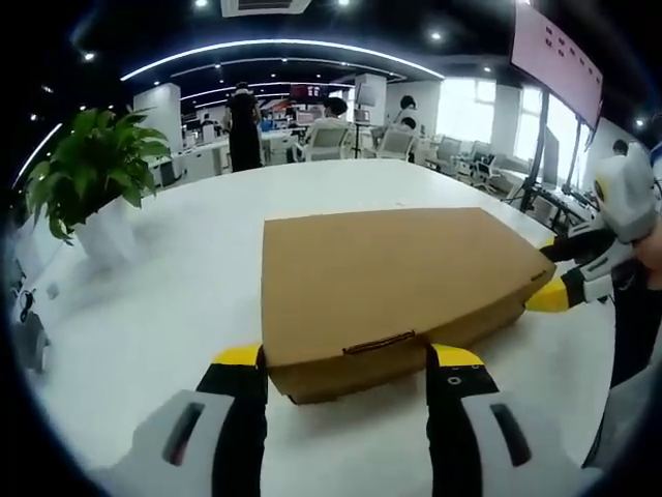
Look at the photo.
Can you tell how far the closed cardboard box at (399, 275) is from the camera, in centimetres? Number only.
14.2

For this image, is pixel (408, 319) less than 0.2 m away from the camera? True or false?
true

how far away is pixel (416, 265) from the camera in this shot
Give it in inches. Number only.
6.0

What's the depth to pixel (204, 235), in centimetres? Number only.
36.1

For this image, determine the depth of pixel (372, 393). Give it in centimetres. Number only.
15.5

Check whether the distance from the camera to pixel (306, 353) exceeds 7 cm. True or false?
true

